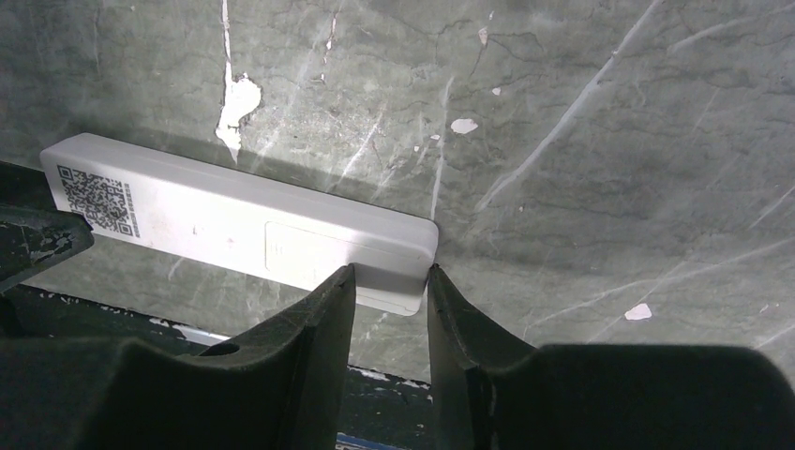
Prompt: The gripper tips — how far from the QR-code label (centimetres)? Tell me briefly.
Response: It measures 11.4 centimeters.

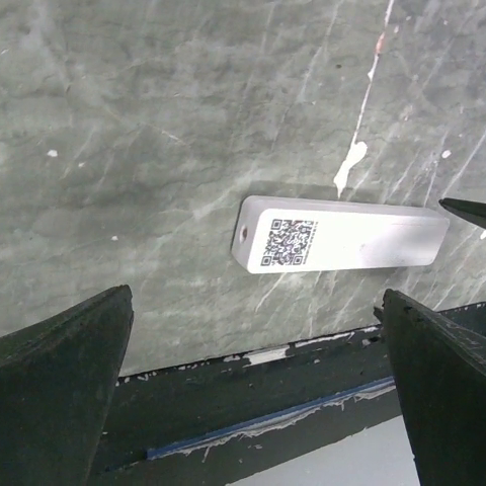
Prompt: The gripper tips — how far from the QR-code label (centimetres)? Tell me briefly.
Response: It measures 7.4 centimeters.

